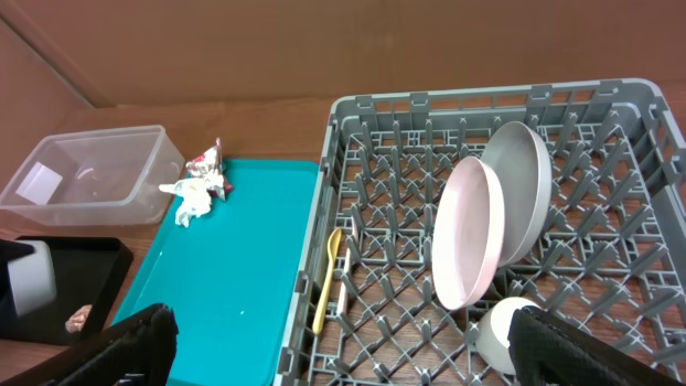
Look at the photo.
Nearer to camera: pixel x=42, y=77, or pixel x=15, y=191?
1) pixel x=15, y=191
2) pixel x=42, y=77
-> 1
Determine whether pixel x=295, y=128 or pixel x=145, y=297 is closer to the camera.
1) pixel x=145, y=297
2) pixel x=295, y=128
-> 1
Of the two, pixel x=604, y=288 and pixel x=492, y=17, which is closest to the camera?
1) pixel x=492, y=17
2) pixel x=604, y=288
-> 2
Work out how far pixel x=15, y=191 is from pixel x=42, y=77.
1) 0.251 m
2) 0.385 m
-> 2
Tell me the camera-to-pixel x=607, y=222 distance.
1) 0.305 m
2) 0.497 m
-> 2
